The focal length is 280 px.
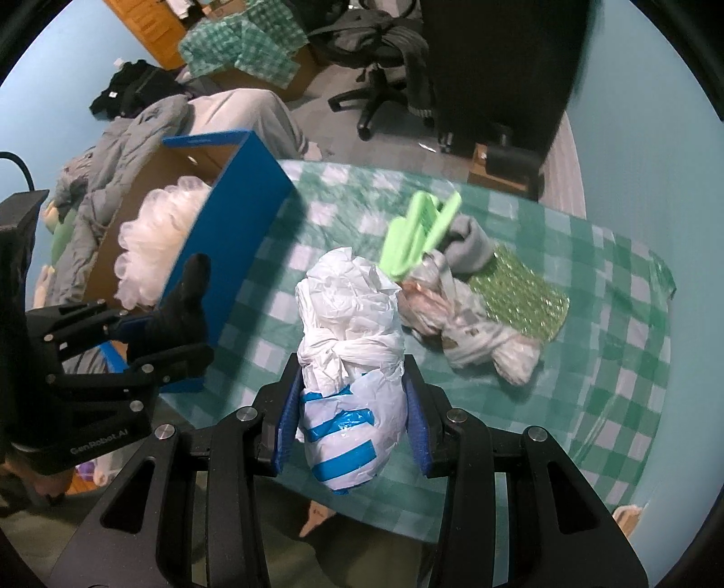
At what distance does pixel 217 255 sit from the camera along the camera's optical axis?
0.279m

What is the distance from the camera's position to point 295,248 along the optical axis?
12.92 inches

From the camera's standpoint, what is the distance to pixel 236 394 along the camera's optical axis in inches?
11.71

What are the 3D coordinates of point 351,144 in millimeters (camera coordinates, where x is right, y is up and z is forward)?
(8, 750, 1267)

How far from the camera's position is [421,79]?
87.0 centimetres

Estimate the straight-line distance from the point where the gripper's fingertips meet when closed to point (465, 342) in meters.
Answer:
0.127

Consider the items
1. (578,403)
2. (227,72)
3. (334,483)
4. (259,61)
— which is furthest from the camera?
(227,72)

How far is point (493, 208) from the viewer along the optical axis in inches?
10.90

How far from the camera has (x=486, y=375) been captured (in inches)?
9.34

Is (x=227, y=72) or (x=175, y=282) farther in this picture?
(x=227, y=72)

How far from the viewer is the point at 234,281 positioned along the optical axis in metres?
0.320

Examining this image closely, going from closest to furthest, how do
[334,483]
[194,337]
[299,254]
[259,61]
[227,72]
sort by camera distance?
[334,483] → [194,337] → [299,254] → [259,61] → [227,72]

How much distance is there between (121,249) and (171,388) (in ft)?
0.820

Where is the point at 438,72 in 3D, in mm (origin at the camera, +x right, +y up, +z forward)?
(299, 748, 691)

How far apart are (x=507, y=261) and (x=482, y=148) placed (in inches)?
38.03

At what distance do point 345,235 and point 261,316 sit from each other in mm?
135

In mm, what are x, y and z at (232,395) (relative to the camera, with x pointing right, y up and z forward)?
(-141, -122, 298)

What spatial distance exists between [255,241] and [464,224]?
0.243 m

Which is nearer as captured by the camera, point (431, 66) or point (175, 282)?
point (175, 282)

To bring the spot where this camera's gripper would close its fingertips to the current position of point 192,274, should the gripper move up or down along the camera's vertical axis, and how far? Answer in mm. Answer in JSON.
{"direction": "up", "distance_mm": 48}

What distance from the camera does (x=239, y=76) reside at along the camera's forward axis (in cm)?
128.8

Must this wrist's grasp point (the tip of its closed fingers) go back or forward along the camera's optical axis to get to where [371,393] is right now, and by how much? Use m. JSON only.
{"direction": "back", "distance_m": 0.031}

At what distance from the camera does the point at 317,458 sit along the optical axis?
9.0 cm

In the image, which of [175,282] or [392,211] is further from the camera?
[392,211]

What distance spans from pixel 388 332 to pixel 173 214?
0.245 metres

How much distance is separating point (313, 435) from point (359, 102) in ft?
5.625

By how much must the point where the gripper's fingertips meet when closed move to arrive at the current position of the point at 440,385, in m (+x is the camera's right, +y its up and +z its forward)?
(0.085, -0.052, 0.118)
